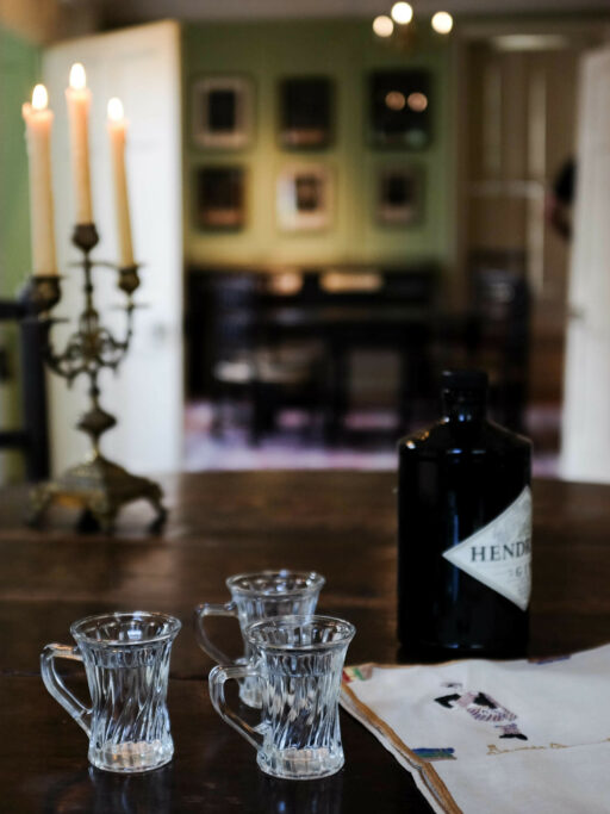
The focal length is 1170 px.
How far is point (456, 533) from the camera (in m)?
0.992
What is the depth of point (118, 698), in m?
0.789
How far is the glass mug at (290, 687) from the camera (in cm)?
77.2
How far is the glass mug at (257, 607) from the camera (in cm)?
93.8
